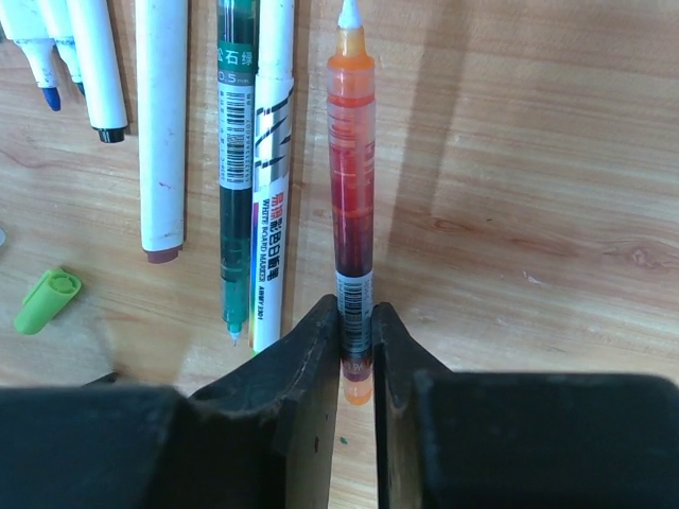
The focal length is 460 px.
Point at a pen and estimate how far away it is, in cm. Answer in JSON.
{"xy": [274, 84], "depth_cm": 11.7}
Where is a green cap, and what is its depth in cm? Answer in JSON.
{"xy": [58, 285], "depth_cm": 17.6}
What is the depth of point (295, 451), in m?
0.066
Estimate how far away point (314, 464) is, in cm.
8.7
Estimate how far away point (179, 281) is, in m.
0.169
